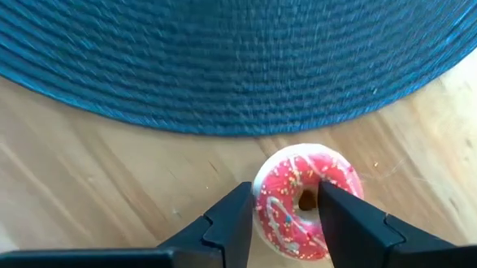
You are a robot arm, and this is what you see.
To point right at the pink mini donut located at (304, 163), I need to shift 5 mm right and 13 mm up.
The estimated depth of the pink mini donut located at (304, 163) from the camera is 104 mm.
